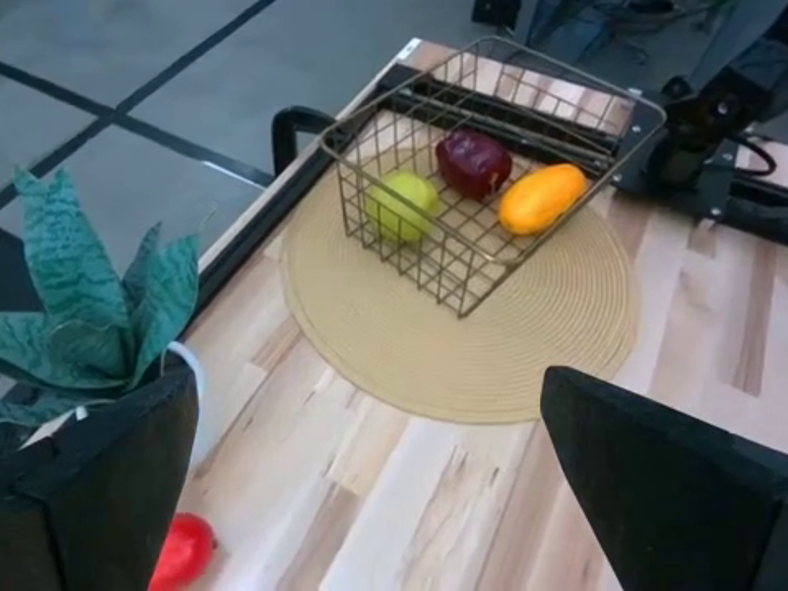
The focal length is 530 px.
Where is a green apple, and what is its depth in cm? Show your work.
Pixel: (403, 224)
Opposite edges: (389, 238), (411, 173)
Apparent size = sqrt((411 - 389)^2 + (238 - 173)^2) = 69 px
True size ≈ 7.0 cm
Depth = focal length * true size / apparent size = 530 * 7.0 / 69 = 53.8 cm
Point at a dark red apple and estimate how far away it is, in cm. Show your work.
Pixel: (475, 163)
Opposite edges: (441, 142), (502, 183)
Apparent size = sqrt((502 - 441)^2 + (183 - 142)^2) = 73 px
True size ≈ 8.3 cm
Depth = focal length * true size / apparent size = 530 * 8.3 / 73 = 60.3 cm
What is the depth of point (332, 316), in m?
0.531
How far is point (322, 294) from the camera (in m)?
0.546
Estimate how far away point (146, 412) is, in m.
0.085
